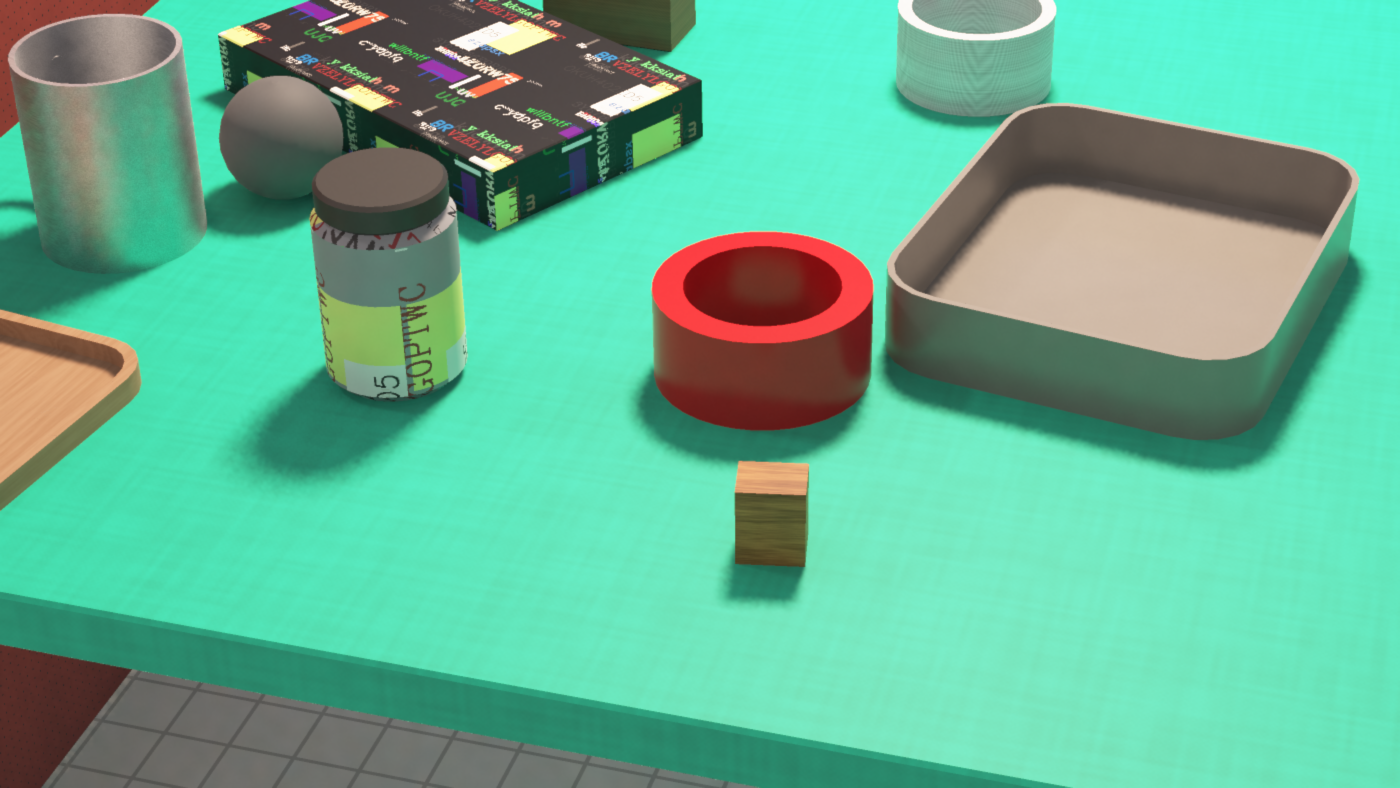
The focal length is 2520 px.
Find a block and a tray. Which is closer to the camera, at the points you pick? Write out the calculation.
Block: pixel (771, 513), depth ≈ 107.4 cm
Tray: pixel (1123, 269), depth ≈ 129.3 cm
Comparison: 107.4 < 129.3
Closer to the camera: block
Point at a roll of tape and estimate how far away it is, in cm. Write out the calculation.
Position in the image: (762, 358)
Opposite edges: (653, 331), (872, 331)
Size in pixels = 872 - 653 = 219 px
Physical size ≈ 10.3 cm
Depth = focal length * physical size / size in pixels = 2520 * 10.3 / 219 = 118.5 cm
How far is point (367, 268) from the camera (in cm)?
115.7
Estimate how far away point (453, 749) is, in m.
2.102
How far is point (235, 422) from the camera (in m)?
1.190
